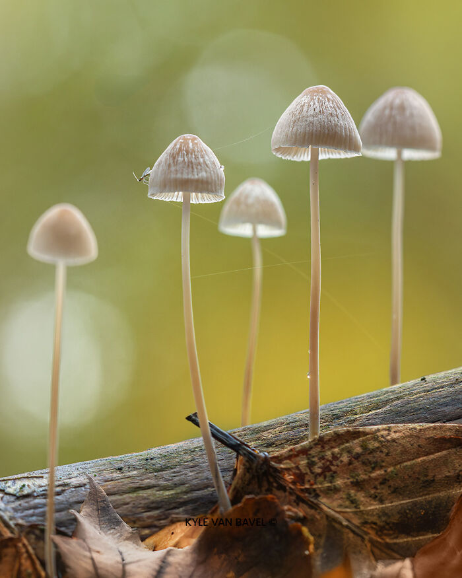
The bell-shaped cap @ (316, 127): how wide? 1.8 centimetres
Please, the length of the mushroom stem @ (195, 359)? 6.6 centimetres
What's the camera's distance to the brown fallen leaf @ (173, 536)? 13.1 centimetres
